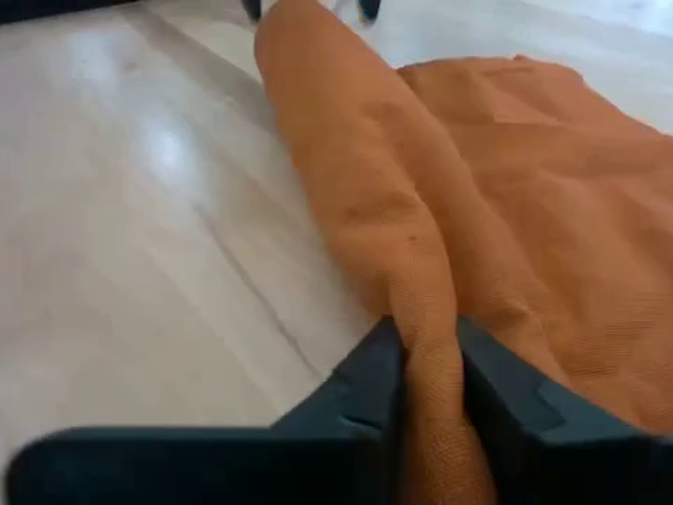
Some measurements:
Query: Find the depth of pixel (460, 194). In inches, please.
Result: Estimated at 5.4 inches.
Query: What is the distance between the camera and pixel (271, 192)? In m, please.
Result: Estimated at 0.154 meters.
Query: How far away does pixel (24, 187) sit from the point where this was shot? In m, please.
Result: I'd say 0.175 meters.
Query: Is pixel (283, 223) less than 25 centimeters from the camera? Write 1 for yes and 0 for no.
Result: 1
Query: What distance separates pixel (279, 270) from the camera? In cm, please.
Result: Somewhere near 12.8 centimeters.
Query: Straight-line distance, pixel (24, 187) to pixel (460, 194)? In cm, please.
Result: They're about 15.4 centimeters apart.
